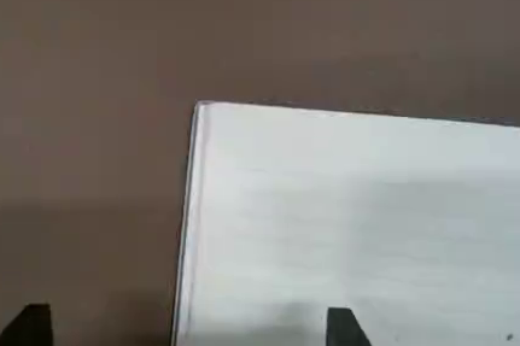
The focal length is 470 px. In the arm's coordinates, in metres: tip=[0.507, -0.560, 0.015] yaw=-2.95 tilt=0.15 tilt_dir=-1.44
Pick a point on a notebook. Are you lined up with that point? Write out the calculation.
Notebook: at (451, 230)
Going straight down, the gripper lands at: (194, 301)
Offset right in the image ≈ 0.091 m
Offset up in the image ≈ 0.027 m
Image right, in the arm's axes = (cos(yaw), sin(yaw)) = (cos(-2.95), sin(-2.95)) = (-0.982, -0.190)
Image up, in the arm's axes = (-sin(yaw), cos(yaw)) = (0.190, -0.982)
Move = offset right × image right + offset up × image up = 0.091 × (-0.982, -0.190) + 0.027 × (0.190, -0.982) = (-0.084, -0.044) m
New position = tip + move = (0.507, -0.560) + (-0.084, -0.044) = (0.423, -0.604) m
Distance to move = √((-0.084)² + (-0.044)²) = 0.095 m
Lined up (within 0.02 m)? 0.095 ≥ 0.02, so no
